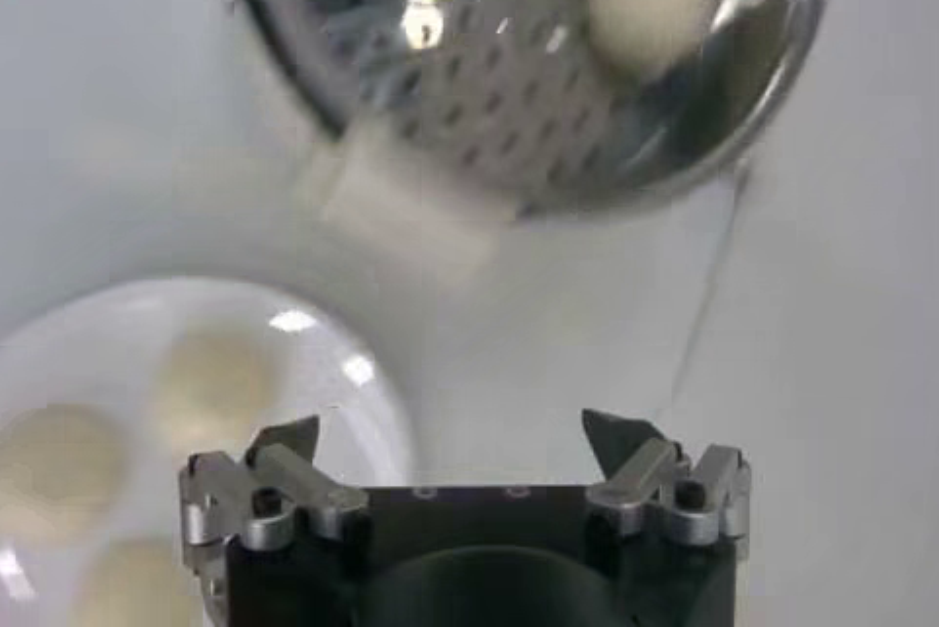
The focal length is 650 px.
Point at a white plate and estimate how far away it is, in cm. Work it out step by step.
Pixel: (84, 356)
Edges: (76, 303), (174, 542)
Apparent span = √((174 - 76)² + (542 - 303)²) = 258 px
True span ≈ 17.3 cm
Depth = focal length × true span / apparent span = 650 × 17.3 / 258 = 43.6 cm
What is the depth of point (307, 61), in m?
0.30
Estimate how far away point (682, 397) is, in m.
0.57
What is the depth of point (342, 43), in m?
0.31
